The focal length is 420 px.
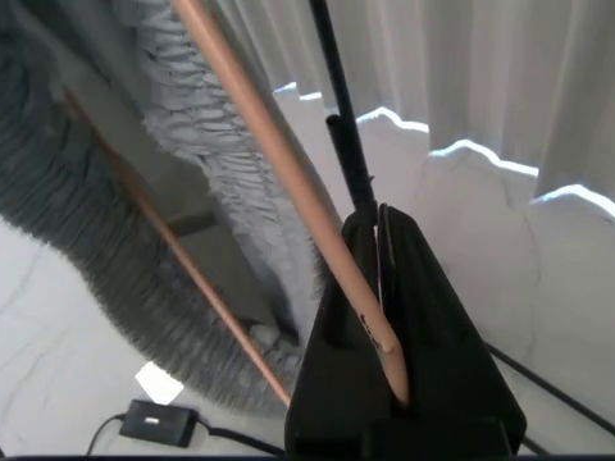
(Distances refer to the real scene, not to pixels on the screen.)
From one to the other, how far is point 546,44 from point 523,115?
243 millimetres

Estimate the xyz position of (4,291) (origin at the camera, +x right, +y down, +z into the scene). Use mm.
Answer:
(-1156, 233, 1661)

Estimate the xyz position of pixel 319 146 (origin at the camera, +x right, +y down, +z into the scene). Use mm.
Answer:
(53, -350, 1712)

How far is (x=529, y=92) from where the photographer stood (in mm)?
1122

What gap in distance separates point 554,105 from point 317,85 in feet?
3.41

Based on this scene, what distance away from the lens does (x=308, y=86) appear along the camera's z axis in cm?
187.7

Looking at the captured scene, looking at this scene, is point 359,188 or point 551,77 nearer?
point 359,188

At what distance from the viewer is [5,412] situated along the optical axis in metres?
1.36

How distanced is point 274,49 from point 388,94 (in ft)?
1.85

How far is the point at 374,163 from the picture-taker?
1.56 m

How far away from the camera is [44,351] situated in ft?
4.77

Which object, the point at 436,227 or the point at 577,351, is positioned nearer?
the point at 577,351

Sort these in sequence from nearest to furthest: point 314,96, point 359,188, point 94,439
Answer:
point 359,188, point 94,439, point 314,96

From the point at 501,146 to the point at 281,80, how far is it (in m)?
1.08

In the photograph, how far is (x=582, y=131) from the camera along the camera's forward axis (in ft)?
3.51

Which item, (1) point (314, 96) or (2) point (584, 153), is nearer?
(2) point (584, 153)

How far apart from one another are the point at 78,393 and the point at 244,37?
147.0 centimetres

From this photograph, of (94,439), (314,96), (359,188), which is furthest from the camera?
(314,96)

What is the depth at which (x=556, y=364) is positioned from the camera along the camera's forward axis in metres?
1.01

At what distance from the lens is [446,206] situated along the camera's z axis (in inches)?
53.76

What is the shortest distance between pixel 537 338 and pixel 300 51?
139.5cm

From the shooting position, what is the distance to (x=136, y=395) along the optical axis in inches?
50.25

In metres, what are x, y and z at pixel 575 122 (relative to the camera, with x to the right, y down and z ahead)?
(0.726, -0.294, 1.050)
